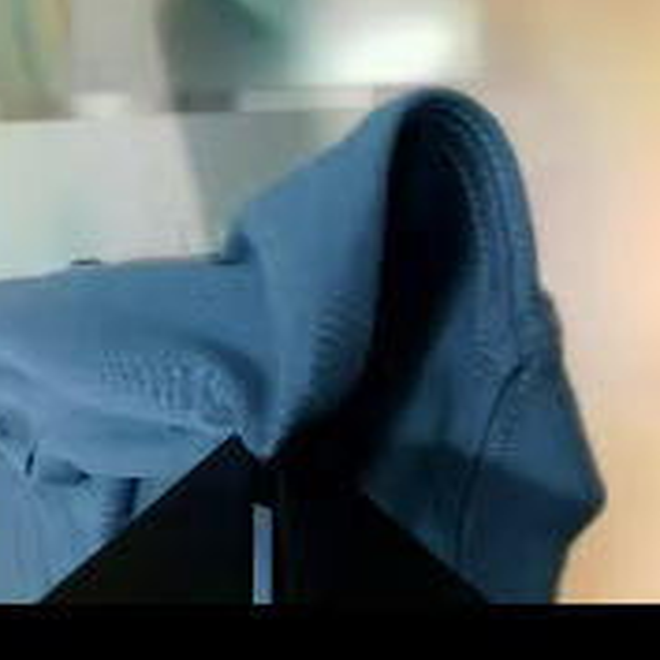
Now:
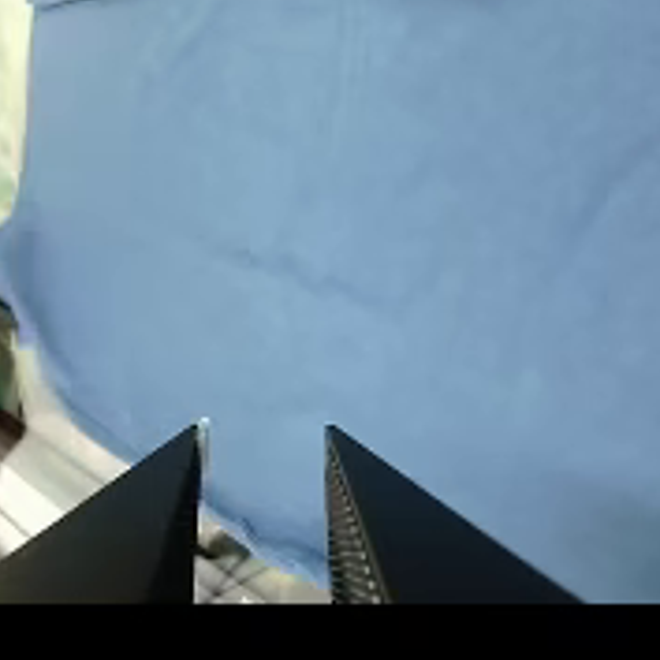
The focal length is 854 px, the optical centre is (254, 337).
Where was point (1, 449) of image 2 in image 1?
out of view
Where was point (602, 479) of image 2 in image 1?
out of view
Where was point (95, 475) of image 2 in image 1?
out of view
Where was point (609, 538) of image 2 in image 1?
out of view
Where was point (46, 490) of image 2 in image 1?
out of view
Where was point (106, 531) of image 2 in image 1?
on the gripper
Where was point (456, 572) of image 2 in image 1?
on the gripper
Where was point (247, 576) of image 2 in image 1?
out of view
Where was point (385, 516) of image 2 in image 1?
on the gripper
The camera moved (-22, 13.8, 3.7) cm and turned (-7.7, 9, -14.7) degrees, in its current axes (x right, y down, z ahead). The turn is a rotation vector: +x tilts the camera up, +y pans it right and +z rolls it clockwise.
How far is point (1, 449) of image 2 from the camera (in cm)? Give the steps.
In image 1: out of view, so can't triangulate
Depth ≈ 78.6 cm
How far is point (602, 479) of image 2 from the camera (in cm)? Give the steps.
In image 1: out of view, so can't triangulate
Depth ≈ 32.1 cm
